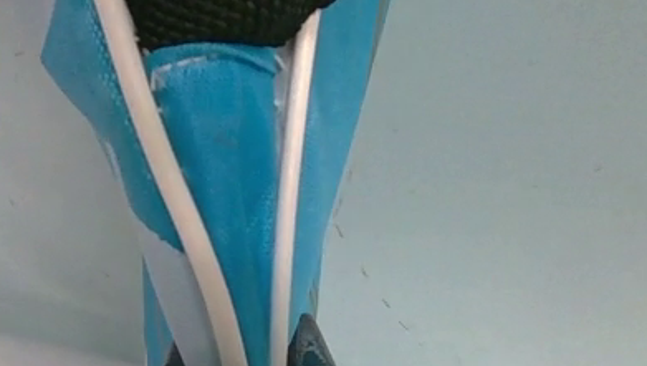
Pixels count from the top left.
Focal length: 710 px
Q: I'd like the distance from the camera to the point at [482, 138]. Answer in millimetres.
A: 268 mm
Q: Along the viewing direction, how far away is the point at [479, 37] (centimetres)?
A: 26.5 cm
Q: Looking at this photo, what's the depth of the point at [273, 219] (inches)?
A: 3.3 in
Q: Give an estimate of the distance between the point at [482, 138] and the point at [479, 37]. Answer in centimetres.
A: 3.6 cm
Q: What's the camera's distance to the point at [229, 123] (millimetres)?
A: 81 mm
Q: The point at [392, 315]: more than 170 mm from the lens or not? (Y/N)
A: Y
